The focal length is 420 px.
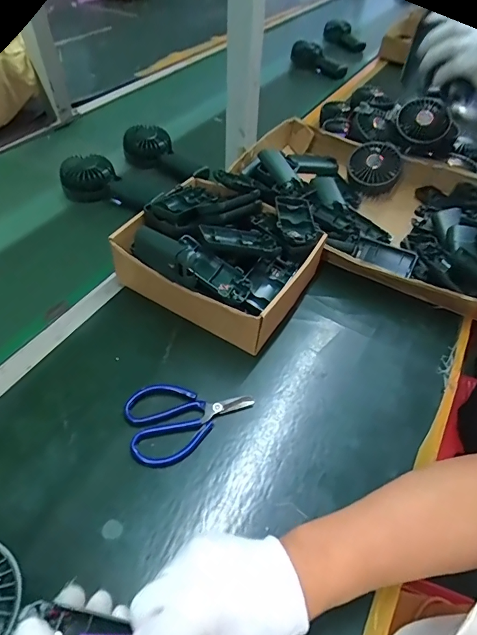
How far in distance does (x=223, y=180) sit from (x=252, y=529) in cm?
41.8

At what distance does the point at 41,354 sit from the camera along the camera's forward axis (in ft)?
1.564

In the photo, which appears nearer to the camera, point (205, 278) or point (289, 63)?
point (205, 278)

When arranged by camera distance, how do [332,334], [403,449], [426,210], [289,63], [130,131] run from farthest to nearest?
[289,63], [130,131], [426,210], [332,334], [403,449]

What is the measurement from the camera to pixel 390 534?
0.323 metres

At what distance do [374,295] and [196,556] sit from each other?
15.60 inches

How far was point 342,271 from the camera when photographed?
1.952ft

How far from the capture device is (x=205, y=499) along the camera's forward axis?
0.382 m

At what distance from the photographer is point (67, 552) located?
34.4cm

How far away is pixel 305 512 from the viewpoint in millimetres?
381

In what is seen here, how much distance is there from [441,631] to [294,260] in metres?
0.412

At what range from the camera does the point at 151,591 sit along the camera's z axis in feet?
0.939

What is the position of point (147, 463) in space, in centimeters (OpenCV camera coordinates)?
(-8.5, 13.6, 39.5)

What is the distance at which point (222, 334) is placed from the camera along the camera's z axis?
49.1cm

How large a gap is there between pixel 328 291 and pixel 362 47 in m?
1.058

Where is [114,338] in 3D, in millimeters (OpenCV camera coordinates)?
(-143, 24, 487)

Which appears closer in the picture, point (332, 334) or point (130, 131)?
point (332, 334)

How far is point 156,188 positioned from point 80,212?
12.5 cm

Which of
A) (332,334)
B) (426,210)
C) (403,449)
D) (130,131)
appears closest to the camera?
(403,449)

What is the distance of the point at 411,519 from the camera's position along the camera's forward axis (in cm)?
33.6

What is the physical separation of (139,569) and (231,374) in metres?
0.207

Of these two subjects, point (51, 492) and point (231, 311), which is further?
point (231, 311)

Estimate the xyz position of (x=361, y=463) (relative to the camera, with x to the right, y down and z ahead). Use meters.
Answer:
(0.120, 0.143, 0.414)
